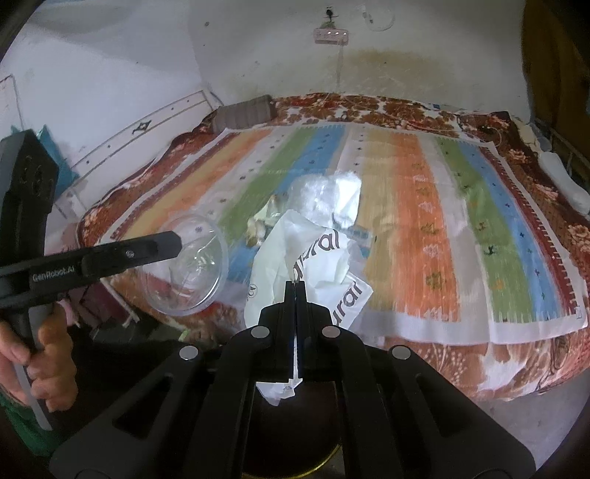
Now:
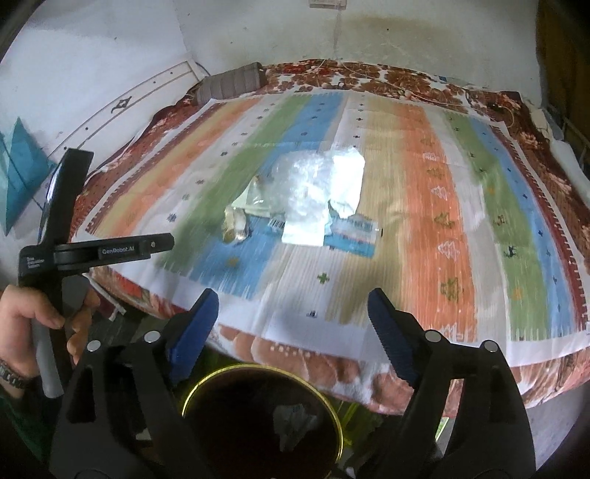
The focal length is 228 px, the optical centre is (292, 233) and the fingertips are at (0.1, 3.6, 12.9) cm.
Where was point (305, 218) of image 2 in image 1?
[314, 226]
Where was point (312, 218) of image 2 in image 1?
[320, 226]
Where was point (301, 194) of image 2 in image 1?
[311, 207]
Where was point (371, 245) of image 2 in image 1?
[366, 248]
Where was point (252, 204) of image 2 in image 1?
[270, 217]
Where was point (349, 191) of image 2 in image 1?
[349, 207]
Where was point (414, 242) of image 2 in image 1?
[403, 246]
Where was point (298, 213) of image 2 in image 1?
[308, 221]
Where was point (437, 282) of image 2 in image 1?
[423, 276]
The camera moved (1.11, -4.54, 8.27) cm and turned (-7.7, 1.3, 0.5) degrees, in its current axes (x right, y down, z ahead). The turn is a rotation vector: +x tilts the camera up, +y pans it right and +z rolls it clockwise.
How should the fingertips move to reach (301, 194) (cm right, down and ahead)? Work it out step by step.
Same point in image 1: (311, 207)
Lens distortion: small
Corrected for the turn = (311, 207) rotated by (7.7, -1.3, -0.5) degrees = (306, 175)
Shift in y = 175 - 194 = -19 px
Pixels from centre = 175 - 233 = -58 px
Depth = (focal length × move down - pixels from centre × move ahead) / shift = (228 × (-4.54) - (-58) × 8.27) / (-19) = (-1035.12 - (-479.66)) / (-19) = -555.46 / (-19) = 29.2 cm
Right of the camera = (x - centre x) × depth / focal length = (301 - 292) × 29.2 / 228 = 1.2 cm
Down from the camera = (y - centre y) × depth / focal length = (194 - 233) × 29.2 / 228 = -5.0 cm
Offset = (right, down, depth) - fingertips = (1.2, -5.0, 29.2) - (0.1, 3.6, 12.9) = (1.1, -8.6, 16.3) cm
Between the fingers? no
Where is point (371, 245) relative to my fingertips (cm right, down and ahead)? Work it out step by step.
Same point in image 1: (366, 248)
Lens distortion: small
Corrected for the turn = (366, 248) rotated by (7.7, -1.3, -0.5) degrees = (360, 217)
Shift in y = 217 - 245 = -28 px
Pixels from centre = 217 - 233 = -16 px
Depth = (focal length × move down - pixels from centre × move ahead) / shift = (228 × (-4.54) - (-16) × 8.27) / (-28) = (-1035.12 - (-132.32)) / (-28) = -902.8 / (-28) = 32.2 cm
Right of the camera ≈ 11.6 cm
Down from the camera ≈ 1.8 cm
Offset = (right, down, depth) - fingertips = (11.6, 1.8, 32.2) - (0.1, 3.6, 12.9) = (11.5, -1.8, 19.3) cm
Between the fingers? no
